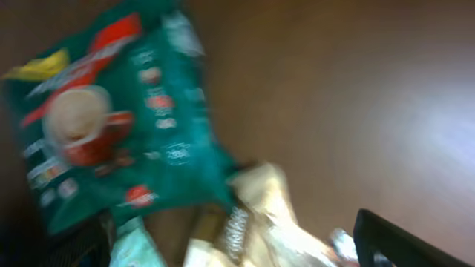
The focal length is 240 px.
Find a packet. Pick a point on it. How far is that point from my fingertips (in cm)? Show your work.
Where the fingertips would meet: at (234, 221), depth ≈ 9.5 cm
Packet: at (122, 154), depth ≈ 20.5 cm
Ahead = object depth - fingertip depth = 20.5 - 9.5 = 11.0 cm
Right of the fingertips ≈ -9.6 cm
Down from the fingertips ≈ -1.6 cm
Total distance = √(ahead² + right² + down²) = √(11.0² + (-9.6)² + (-1.6)²) = 14.7 cm
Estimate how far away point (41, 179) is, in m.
0.224
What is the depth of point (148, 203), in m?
0.234
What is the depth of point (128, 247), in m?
0.254
